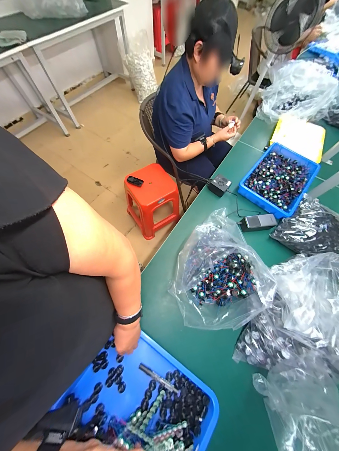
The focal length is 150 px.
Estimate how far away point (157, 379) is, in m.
0.445
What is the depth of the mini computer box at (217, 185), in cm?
69.7
